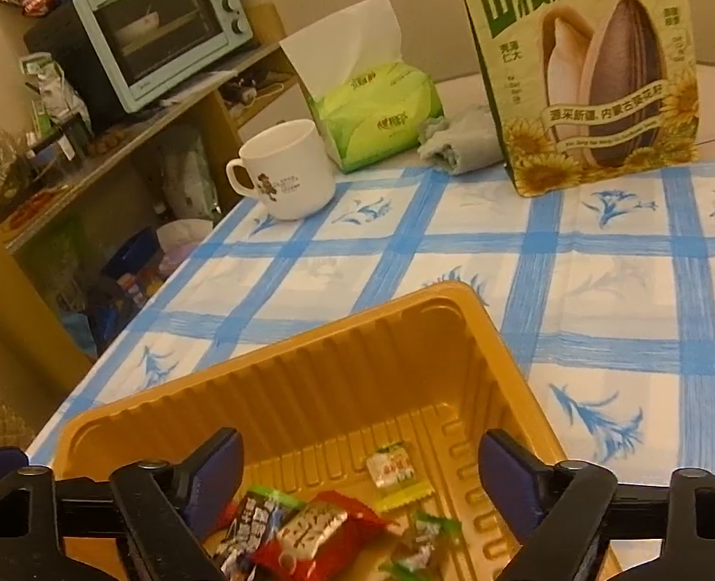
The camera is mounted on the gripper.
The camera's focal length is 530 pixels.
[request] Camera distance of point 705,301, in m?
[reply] 0.306 meters
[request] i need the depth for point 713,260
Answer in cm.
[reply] 33.0 centimeters
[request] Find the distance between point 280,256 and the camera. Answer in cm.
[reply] 51.7 centimeters
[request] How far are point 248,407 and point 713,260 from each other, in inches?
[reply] 13.1 inches
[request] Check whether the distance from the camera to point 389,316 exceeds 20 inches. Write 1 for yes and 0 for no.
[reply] 0
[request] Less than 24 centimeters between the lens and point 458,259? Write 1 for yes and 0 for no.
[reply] 0
